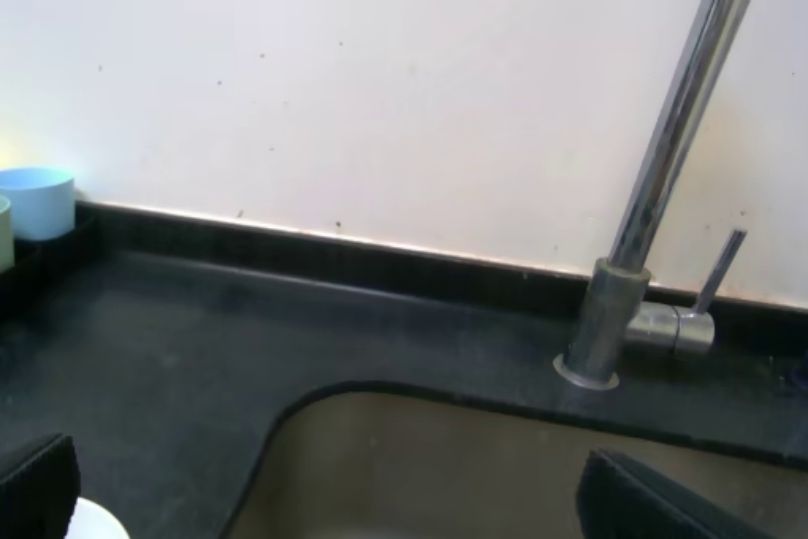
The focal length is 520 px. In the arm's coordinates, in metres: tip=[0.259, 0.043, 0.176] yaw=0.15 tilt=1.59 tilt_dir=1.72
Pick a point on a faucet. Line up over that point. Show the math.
Faucet: pixel (653, 208)
Going straight down, the gripper lands: below the picture
Gap right in the picture ≈ 0.209 m
Gap up in the picture ≈ 0.257 m
Picture right, in the arm's axes = (cos(yaw), sin(yaw)) = (cos(0.15), sin(0.15)) = (0.989, 0.149)
Picture up, in the arm's axes = (-sin(yaw), cos(yaw)) = (-0.149, 0.989)
Move = gap right · picture right + gap up · picture up = 0.209 · (0.989, 0.149) + 0.257 · (-0.149, 0.989) = (0.168, 0.285) m
New position = tip + move = (0.259, 0.043) + (0.168, 0.285) = (0.427, 0.328) m
Length of the move = √(0.168² + 0.285²) = 0.331 m
Lined up to begin with (within 0.02 m)? 0.331 ≥ 0.02, so no
